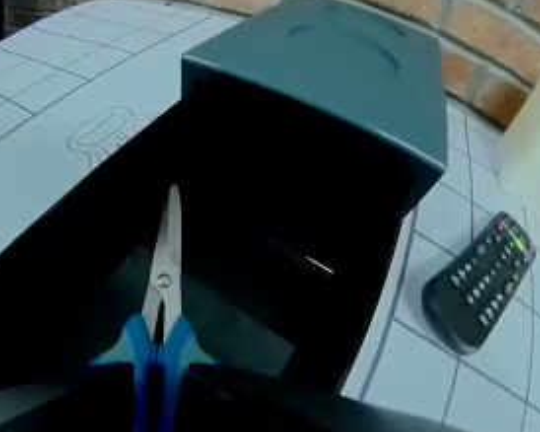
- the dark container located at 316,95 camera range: 14.7 centimeters.
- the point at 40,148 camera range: 16.8 centimeters.
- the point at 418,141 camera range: 14.3 centimeters.
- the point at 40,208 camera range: 14.2 centimeters.
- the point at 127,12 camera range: 34.9 centimeters.
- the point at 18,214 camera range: 13.5 centimeters.
